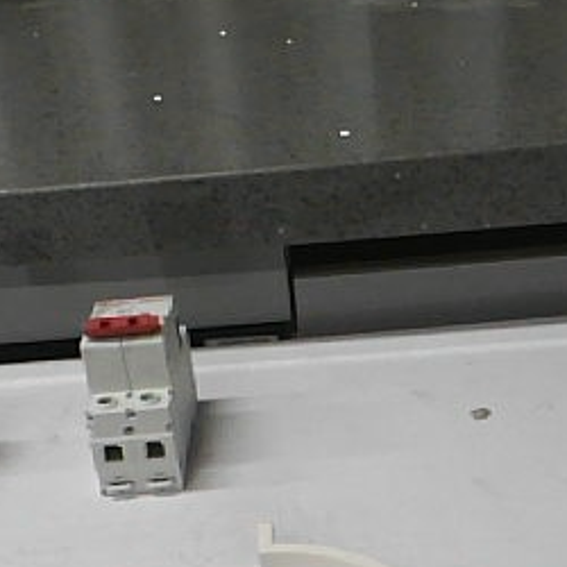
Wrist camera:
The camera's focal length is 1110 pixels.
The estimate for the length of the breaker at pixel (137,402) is 8 cm.
